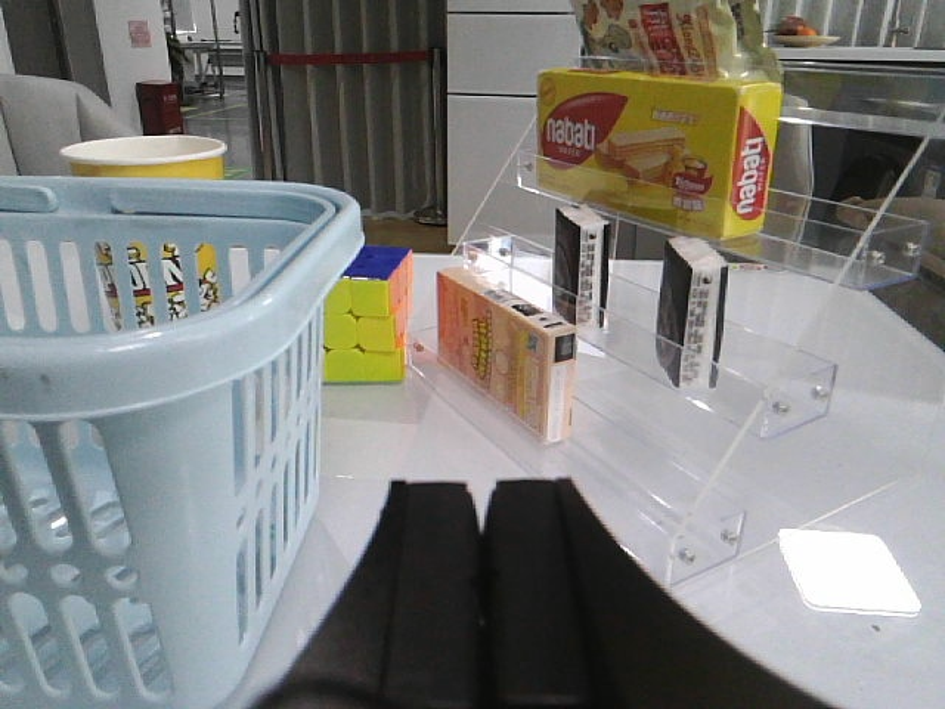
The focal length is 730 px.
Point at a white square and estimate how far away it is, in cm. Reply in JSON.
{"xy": [848, 569], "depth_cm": 39.2}
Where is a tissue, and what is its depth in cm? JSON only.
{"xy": [690, 310], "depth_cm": 40.1}
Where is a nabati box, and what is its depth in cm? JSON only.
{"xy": [656, 127], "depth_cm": 46.7}
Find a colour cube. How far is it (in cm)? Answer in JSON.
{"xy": [366, 313], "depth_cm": 55.6}
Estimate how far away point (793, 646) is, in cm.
34.3
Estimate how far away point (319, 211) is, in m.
0.375
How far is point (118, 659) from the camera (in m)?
0.275
